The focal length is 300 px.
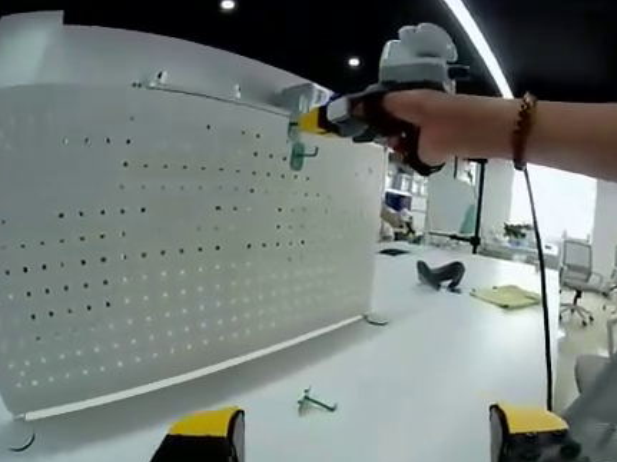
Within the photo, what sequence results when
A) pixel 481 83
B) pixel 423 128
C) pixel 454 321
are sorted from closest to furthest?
pixel 423 128
pixel 454 321
pixel 481 83

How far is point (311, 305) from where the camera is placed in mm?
533

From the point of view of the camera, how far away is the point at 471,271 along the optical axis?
1.271m

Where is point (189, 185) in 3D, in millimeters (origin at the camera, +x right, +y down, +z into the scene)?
(-150, -59, 357)

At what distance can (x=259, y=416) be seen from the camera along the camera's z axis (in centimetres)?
30.6

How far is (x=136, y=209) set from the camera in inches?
12.33

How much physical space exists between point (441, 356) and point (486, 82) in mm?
4309

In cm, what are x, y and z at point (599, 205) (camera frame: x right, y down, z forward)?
(498.4, -67.7, 347.0)

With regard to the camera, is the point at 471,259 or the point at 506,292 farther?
the point at 471,259

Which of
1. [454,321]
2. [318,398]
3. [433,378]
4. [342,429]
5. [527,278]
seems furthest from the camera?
[527,278]

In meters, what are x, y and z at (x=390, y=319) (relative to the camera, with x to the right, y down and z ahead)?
(0.181, 0.199, 0.643)

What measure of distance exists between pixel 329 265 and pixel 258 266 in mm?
157

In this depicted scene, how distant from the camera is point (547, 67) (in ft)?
7.758

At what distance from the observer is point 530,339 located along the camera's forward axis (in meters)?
0.501

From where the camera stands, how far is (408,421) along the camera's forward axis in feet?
0.971

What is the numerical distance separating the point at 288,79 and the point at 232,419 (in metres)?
3.791

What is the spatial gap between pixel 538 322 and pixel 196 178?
83.2 cm

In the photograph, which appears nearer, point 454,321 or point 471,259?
point 454,321

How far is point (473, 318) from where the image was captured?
649 millimetres

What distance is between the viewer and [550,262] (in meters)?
2.562

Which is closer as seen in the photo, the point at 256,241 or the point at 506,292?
the point at 256,241

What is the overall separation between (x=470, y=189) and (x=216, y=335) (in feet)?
7.122

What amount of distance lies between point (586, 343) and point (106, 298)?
11.044ft
